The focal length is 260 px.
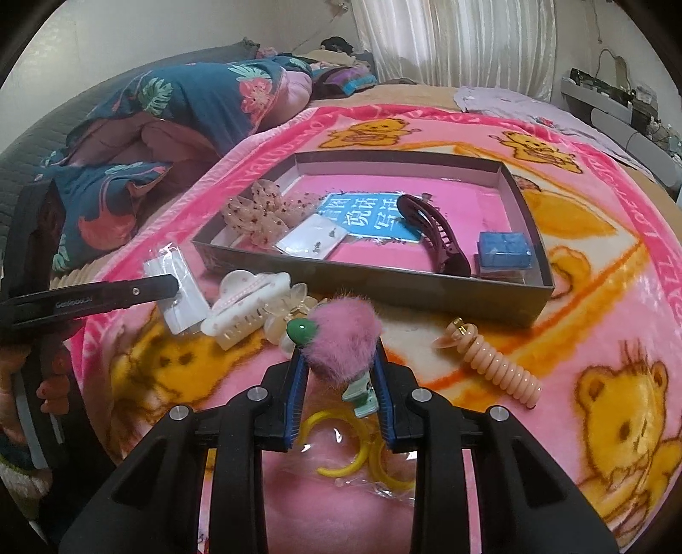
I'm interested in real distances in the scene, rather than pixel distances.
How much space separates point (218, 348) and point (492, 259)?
219 mm

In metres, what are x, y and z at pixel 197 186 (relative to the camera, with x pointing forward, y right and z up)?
(0.448, -0.283, 0.189)

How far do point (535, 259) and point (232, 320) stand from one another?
0.759ft

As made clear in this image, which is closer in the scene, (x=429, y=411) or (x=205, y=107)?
(x=429, y=411)

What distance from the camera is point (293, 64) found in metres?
0.843

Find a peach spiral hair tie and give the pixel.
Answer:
(498, 366)

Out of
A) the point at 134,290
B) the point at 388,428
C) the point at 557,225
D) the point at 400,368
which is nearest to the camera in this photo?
the point at 388,428

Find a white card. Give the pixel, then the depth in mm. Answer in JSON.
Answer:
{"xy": [313, 243], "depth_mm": 229}

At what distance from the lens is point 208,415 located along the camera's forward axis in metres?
0.071

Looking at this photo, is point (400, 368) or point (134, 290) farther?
point (134, 290)

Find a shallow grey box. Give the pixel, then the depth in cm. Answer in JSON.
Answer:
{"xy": [426, 293], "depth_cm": 16.2}

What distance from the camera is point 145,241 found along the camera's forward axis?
1.137ft

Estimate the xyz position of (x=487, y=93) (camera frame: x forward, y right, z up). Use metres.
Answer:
(0.960, 0.799, 1.004)

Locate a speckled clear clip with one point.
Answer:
(255, 212)

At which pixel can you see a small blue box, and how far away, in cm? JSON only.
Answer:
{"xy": [504, 252], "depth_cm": 16.8}

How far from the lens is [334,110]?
633 mm

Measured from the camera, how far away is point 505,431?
0.056 metres

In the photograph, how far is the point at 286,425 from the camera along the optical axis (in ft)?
0.224

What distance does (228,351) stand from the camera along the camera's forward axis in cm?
17.7

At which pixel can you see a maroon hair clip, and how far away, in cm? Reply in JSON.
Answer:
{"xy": [434, 235], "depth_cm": 19.9}

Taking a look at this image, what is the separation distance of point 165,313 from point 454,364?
0.214 m

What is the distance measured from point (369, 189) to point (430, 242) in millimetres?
127

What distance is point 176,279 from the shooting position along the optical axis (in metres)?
0.181
